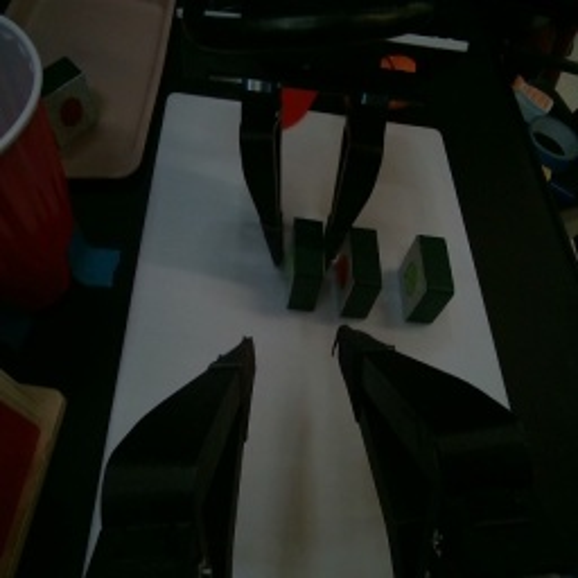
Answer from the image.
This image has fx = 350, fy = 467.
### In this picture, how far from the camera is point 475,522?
6.7 centimetres.

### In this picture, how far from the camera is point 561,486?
22.3 centimetres.

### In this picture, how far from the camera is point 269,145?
19.0 centimetres.

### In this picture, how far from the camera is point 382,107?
18.0 centimetres.

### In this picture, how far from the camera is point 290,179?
28.8 centimetres.

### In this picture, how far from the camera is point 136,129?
28.8 centimetres.

